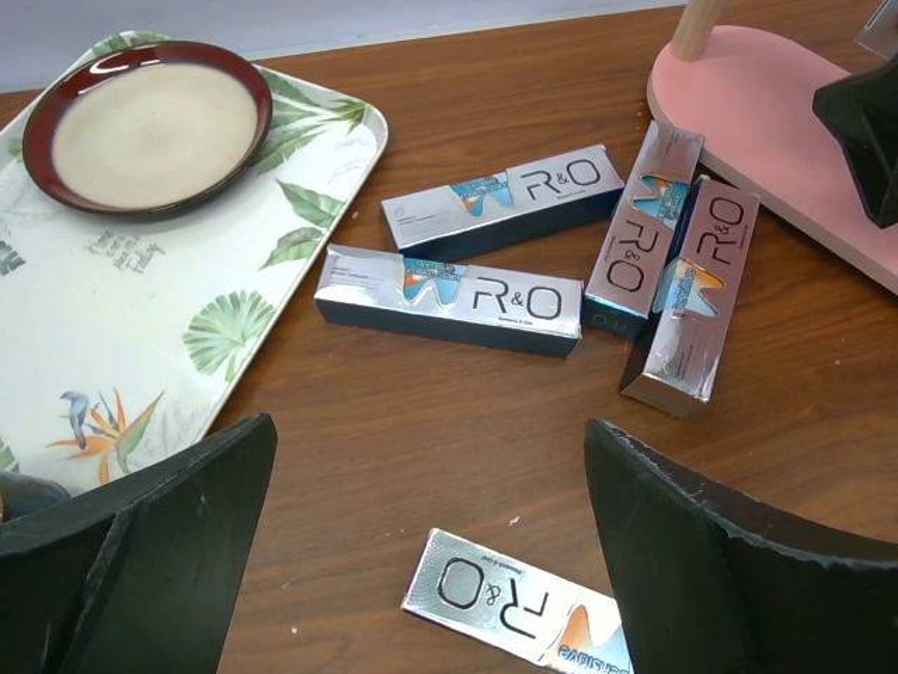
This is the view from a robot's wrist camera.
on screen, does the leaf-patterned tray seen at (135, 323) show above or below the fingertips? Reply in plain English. The leaf-patterned tray seen at (135, 323) appears above the fingertips in the photo.
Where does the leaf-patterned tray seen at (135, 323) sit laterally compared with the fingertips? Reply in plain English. For the fingers to line up with the leaf-patterned tray seen at (135, 323), the hand should shift 23.0 centimeters to the left.
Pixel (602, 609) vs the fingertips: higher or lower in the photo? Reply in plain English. Pixel (602, 609) is lower in the photo.
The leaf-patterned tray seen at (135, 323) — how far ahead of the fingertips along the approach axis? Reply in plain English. The remaining forward travel before the fingers are even with the leaf-patterned tray seen at (135, 323) is 19.9 centimeters.
